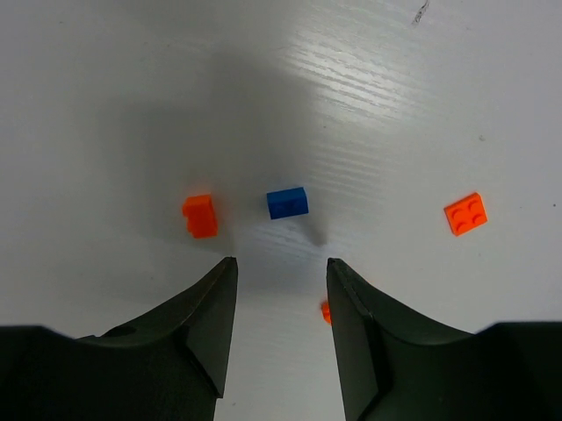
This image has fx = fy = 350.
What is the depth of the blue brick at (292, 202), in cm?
14.4
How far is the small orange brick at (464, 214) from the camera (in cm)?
15.7
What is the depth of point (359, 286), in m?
0.106
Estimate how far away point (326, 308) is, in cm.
17.7
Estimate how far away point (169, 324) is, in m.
0.078
